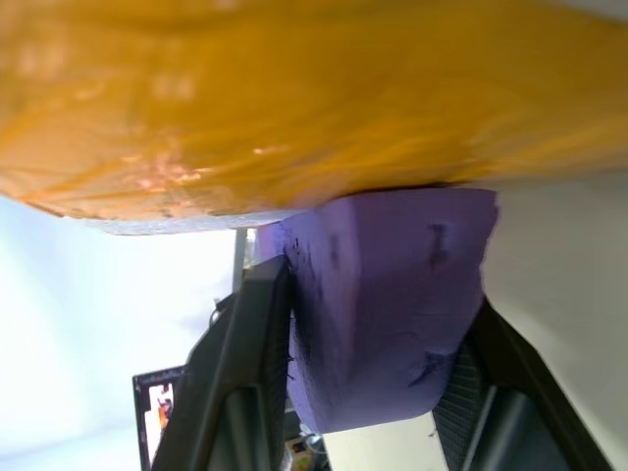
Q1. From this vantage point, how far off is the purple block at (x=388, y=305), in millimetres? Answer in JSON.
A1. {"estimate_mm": 63}

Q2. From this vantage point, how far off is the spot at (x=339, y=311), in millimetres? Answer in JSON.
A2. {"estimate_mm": 65}

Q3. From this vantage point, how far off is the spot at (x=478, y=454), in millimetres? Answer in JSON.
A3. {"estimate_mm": 65}

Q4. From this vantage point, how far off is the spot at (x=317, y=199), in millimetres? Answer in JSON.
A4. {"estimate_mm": 64}

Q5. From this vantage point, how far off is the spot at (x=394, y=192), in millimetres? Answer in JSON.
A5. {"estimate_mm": 59}

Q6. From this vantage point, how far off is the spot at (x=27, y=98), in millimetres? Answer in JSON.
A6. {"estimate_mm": 41}

